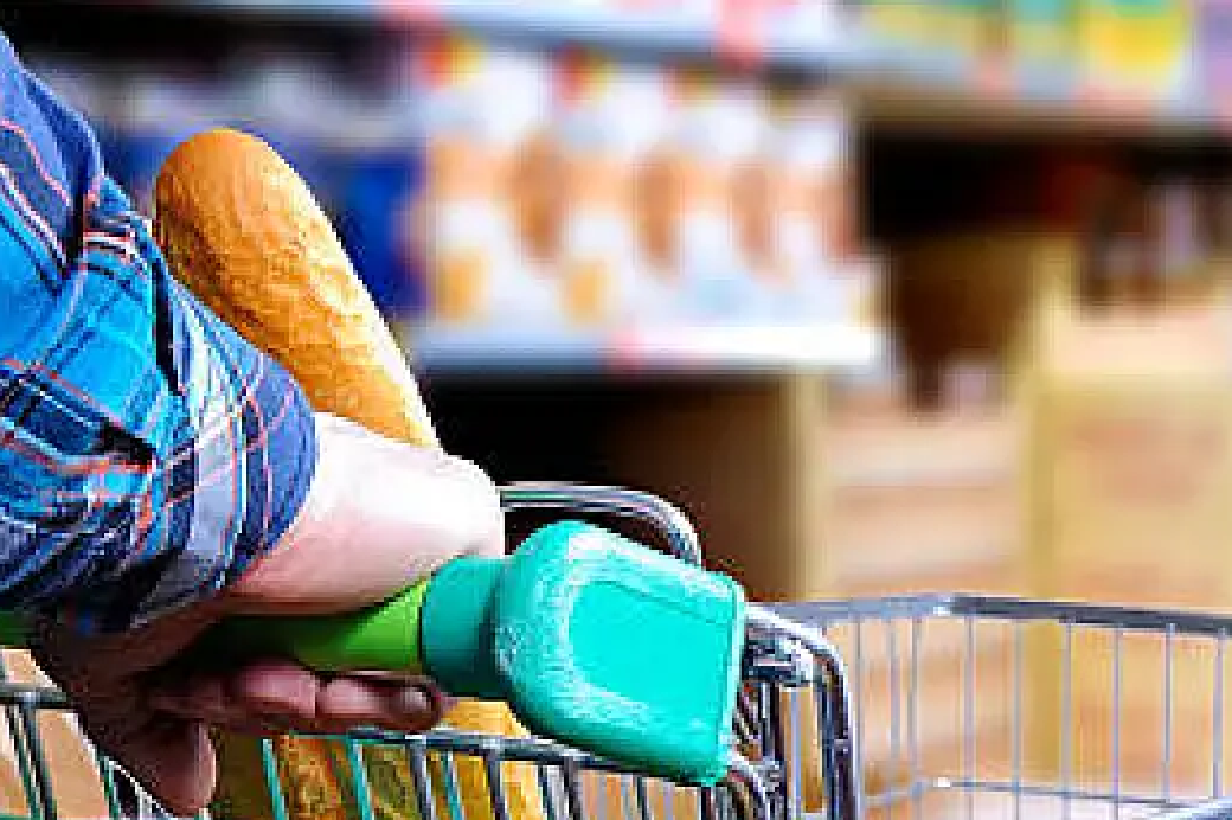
true length of the shirt cuff: 0.10 metres
shallower of the baguette seen at (368, 387) and the shirt cuff: The shirt cuff
